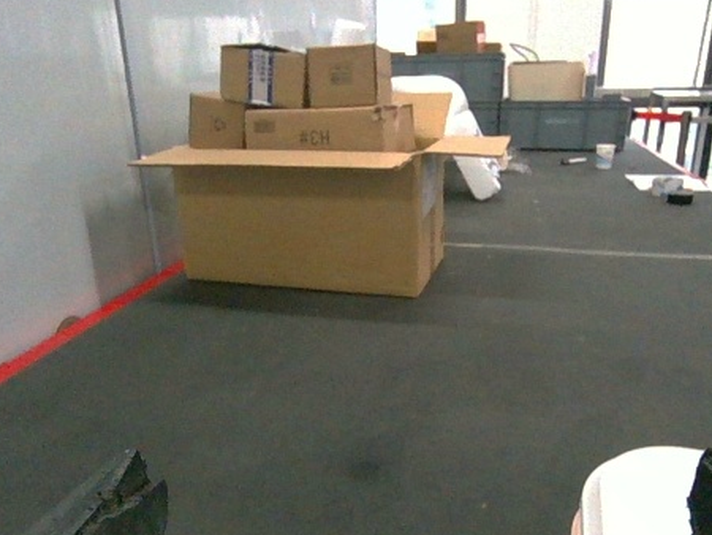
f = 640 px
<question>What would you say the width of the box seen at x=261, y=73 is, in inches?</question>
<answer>3.9 inches</answer>
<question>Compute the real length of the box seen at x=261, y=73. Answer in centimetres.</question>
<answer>14.7 centimetres</answer>
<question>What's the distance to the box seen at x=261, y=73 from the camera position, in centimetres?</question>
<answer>108.4 centimetres</answer>
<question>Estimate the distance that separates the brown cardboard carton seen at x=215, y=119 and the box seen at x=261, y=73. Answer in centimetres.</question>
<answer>12.3 centimetres</answer>
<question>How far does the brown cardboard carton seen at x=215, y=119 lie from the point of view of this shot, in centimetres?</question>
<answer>114.2 centimetres</answer>
